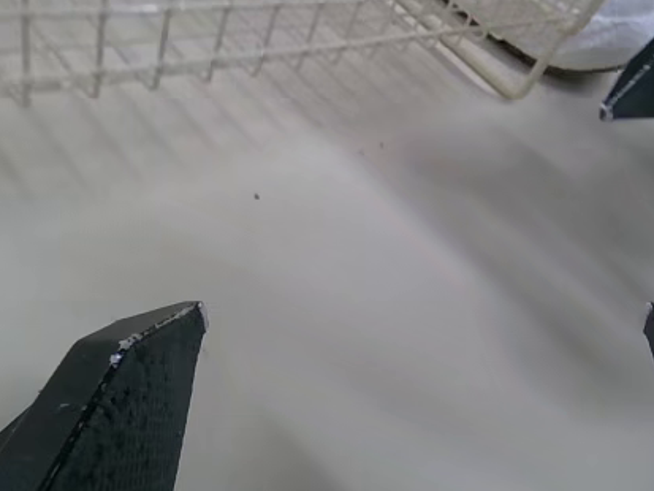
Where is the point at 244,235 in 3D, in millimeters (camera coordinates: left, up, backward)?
(20, 3, -156)

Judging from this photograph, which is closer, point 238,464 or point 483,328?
point 238,464

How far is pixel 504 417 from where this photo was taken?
14.2 centimetres

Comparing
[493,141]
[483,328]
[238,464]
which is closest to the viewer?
[238,464]

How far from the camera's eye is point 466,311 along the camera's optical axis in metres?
0.164

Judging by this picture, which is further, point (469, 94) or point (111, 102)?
point (469, 94)

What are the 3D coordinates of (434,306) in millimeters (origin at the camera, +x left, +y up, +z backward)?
(-28, -16, -161)

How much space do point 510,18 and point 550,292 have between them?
0.149 m

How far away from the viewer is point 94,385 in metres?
0.069

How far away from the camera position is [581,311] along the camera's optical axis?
0.180m

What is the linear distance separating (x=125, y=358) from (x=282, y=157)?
0.116m

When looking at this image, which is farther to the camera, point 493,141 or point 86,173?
point 493,141

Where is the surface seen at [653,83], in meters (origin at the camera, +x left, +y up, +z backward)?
(-0.102, 0.051, -0.190)

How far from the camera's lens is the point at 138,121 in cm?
17.1

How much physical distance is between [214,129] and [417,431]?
0.332 ft

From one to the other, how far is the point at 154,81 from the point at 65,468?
0.143m

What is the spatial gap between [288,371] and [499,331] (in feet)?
0.206

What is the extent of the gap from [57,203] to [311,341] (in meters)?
0.064

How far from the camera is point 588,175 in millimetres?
240

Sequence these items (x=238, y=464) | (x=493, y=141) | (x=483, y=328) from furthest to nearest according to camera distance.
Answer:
(x=493, y=141)
(x=483, y=328)
(x=238, y=464)

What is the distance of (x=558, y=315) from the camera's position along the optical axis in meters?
0.175

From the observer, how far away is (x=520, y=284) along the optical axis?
18.0 centimetres

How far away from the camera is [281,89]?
20.6 centimetres
